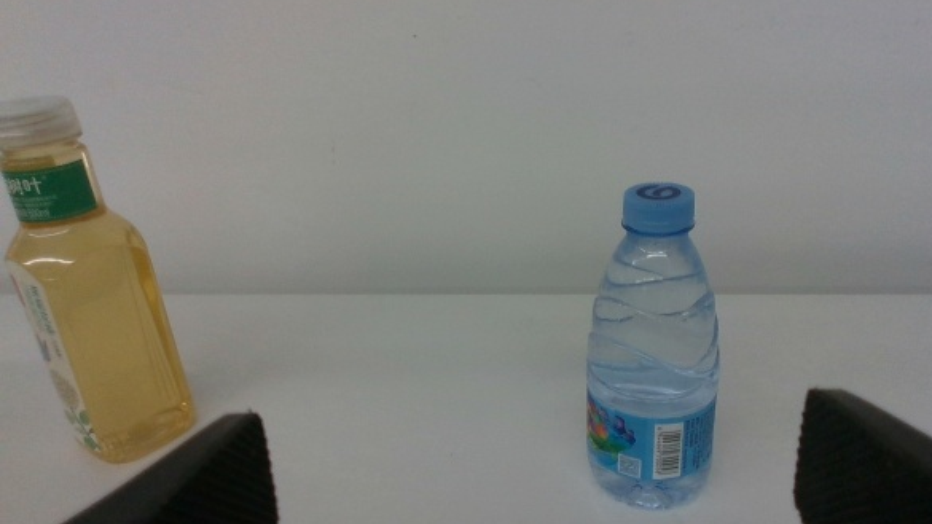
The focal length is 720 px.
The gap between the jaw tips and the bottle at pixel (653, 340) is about 224 mm.
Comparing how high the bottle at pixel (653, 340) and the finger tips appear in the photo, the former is higher.
